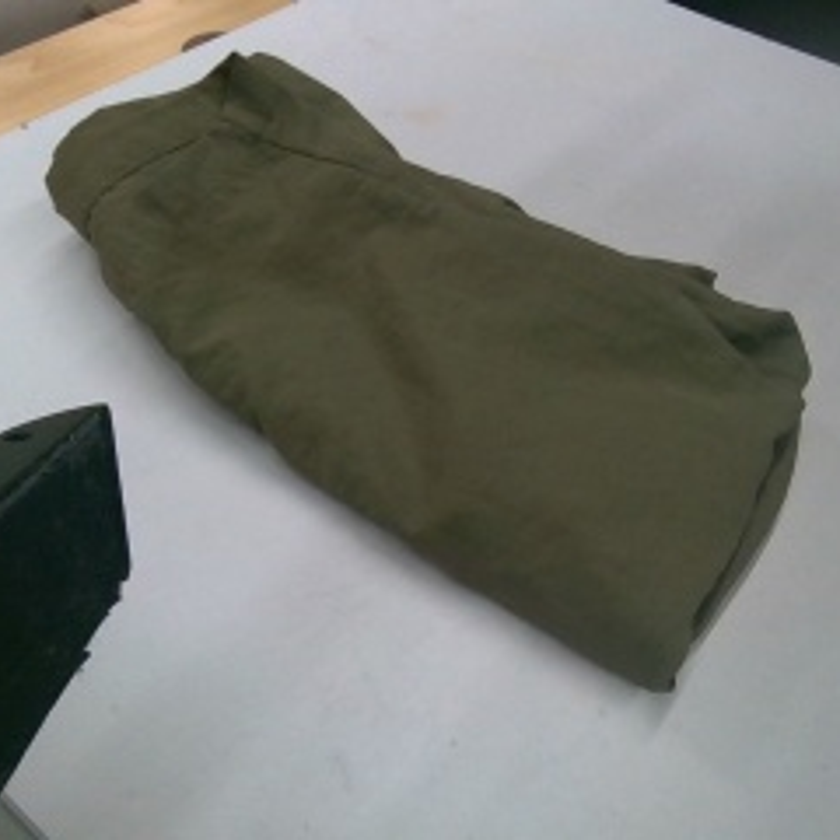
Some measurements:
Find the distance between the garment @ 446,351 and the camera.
Around 26.8 centimeters.

